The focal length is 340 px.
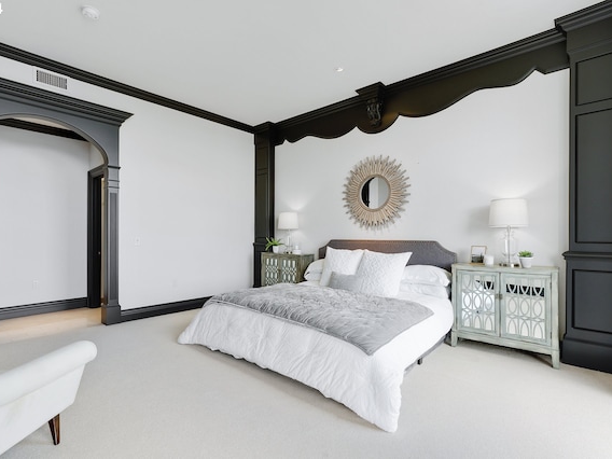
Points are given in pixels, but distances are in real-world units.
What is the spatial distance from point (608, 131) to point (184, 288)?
198 inches

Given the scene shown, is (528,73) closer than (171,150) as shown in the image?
Yes

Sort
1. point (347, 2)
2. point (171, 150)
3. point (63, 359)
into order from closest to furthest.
1. point (63, 359)
2. point (347, 2)
3. point (171, 150)

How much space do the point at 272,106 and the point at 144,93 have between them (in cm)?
170

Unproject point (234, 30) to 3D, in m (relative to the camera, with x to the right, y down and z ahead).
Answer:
(-0.66, -1.81, 3.11)

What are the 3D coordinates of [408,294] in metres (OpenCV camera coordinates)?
(1.06, 0.67, 3.57)

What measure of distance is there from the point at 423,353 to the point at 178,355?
2.18 m

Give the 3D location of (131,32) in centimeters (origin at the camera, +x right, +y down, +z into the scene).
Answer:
(-160, -181, 313)

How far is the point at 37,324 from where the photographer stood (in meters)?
4.23

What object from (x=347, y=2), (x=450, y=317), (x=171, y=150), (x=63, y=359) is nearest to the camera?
(x=63, y=359)

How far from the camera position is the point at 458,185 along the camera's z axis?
387 cm

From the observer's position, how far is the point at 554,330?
2943 mm

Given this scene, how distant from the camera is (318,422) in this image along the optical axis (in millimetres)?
2086

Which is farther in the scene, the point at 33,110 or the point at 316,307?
the point at 33,110

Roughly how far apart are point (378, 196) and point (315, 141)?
4.65 feet

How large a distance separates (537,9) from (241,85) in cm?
304

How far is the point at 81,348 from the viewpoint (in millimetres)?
1725

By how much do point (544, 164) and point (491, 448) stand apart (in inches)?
104

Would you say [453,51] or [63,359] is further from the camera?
[453,51]

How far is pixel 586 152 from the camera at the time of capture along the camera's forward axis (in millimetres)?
2973

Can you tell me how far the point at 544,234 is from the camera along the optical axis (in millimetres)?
3306

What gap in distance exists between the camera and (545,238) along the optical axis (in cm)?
330

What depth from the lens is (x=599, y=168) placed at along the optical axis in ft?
9.55
